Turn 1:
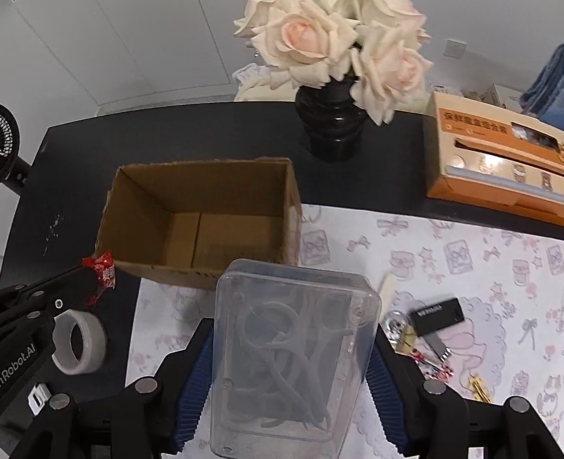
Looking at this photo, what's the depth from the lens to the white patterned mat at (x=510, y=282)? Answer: I'd estimate 30cm.
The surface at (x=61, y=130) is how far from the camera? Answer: 50cm.
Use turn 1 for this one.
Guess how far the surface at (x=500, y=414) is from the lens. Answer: Close to 6cm.
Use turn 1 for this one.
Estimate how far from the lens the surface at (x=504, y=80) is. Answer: 89cm.
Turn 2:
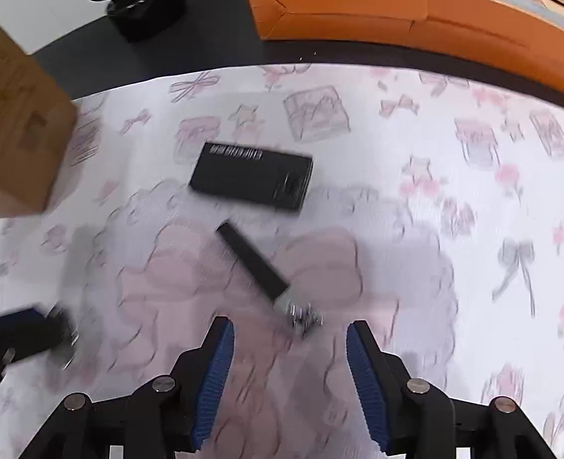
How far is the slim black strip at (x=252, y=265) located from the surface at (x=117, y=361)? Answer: Straight line: 10cm.
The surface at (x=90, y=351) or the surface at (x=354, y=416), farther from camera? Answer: That would be the surface at (x=90, y=351).
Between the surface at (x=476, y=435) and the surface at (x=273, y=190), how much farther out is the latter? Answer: 11cm farther.
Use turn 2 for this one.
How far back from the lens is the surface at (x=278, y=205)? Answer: Roughly 16cm from the viewpoint.
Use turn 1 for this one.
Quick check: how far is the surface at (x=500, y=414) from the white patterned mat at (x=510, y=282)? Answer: It's about 33cm.
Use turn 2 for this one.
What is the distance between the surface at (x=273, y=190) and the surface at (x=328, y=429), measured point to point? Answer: 13cm
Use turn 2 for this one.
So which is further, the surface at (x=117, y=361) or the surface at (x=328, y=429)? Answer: It would be the surface at (x=117, y=361).
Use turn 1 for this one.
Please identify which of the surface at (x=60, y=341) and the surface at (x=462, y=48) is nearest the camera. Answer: Pretty sure it's the surface at (x=60, y=341).
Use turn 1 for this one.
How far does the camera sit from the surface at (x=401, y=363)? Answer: Close to 9cm.
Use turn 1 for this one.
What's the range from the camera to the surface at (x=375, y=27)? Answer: Maybe 21cm.
